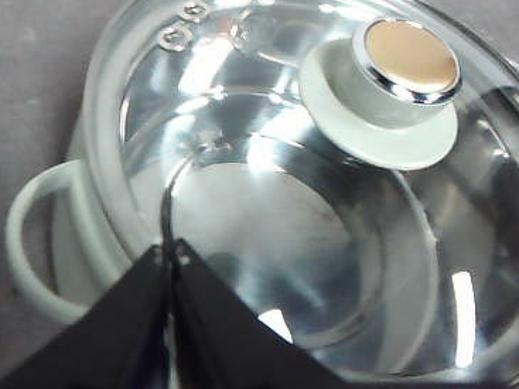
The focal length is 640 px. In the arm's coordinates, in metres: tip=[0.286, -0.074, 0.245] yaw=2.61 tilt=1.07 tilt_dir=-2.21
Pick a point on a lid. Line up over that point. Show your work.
Lid: at (388, 164)
Going straight down, the gripper lands: below the picture
Error right in the picture ~ 0.102 m
Error up in the picture ~ 0.089 m
Picture right, in the arm's axes = (cos(yaw), sin(yaw)) = (cos(2.61), sin(2.61)) = (-0.862, 0.507)
Picture up, in the arm's axes = (-sin(yaw), cos(yaw)) = (-0.507, -0.862)
Move = error right * picture right + error up * picture up = 0.102 * (-0.862, 0.507) + 0.089 * (-0.507, -0.862) = (-0.133, -0.025) m
New position = tip + move = (0.286, -0.074) + (-0.133, -0.025) = (0.153, -0.099) m
Distance to move = sqrt((-0.133)**2 + (-0.025)**2) = 0.135 m
Lined up to begin with (within 0.02 m)? 0.135 >= 0.02, so no
